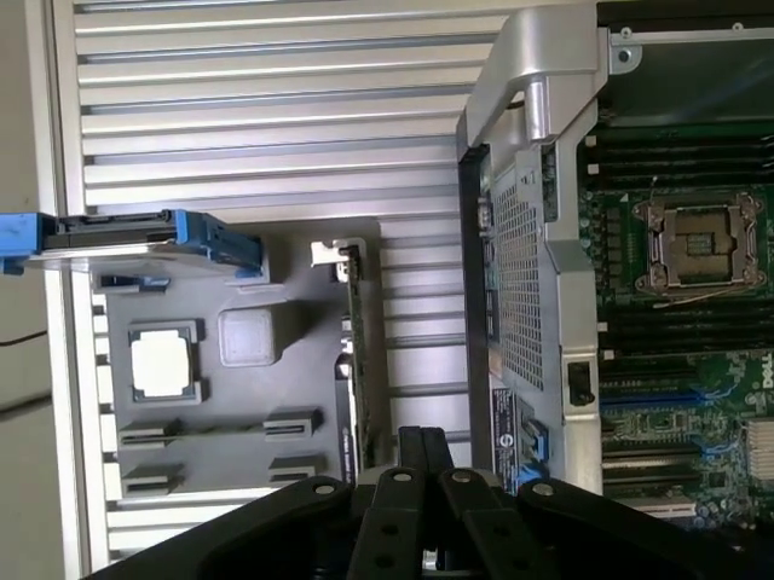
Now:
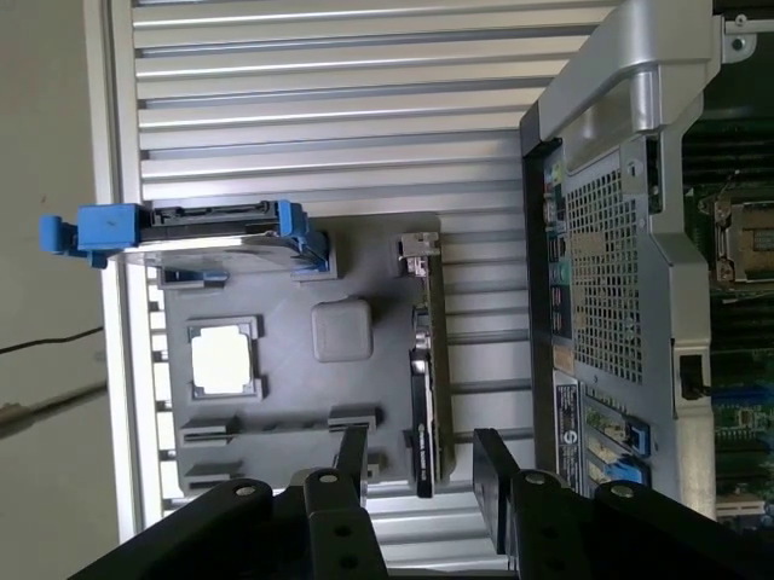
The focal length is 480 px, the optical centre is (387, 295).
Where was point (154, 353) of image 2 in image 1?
[98, 356]
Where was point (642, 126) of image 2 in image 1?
[536, 135]
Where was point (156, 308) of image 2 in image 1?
[101, 312]
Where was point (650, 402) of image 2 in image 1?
[548, 408]
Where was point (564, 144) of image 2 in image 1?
[491, 150]
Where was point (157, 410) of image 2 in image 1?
[101, 412]
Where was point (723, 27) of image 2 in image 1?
[609, 39]
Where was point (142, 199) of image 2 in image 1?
[85, 205]
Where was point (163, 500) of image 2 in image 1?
[107, 502]
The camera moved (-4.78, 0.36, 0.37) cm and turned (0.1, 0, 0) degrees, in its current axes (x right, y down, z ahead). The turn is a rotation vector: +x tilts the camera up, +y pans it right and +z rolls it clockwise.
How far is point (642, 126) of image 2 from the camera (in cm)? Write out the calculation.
Match in image 1: (536, 135)
Lens distortion: small
With the camera's turn undone = (536, 135) rotated by (-0.1, 0, 0) degrees = (536, 136)
Parallax in x = 536 - 642 = -106 px
Pixels from centre = 536 - 387 = 149 px
Depth = (focal length * move right - pixels from centre * move ahead) / parallax = (480 * (-4.78) - 149 * 0.37) / (-106) = (-2294.4 - 55.13) / (-106) = -2349.53 / (-106) = 22.2 cm
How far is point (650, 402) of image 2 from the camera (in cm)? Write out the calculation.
Match in image 1: (548, 408)
Lens distortion: small
With the camera's turn undone = (548, 408) rotated by (-0.1, 0, 0) degrees = (548, 409)
Parallax in x = 548 - 650 = -102 px
Pixels from centre = 548 - 387 = 161 px
Depth = (focal length * move right - pixels from centre * move ahead) / parallax = (480 * (-4.78) - 161 * 0.37) / (-102) = (-2294.4 - 59.57) / (-102) = -2353.97 / (-102) = 23.1 cm
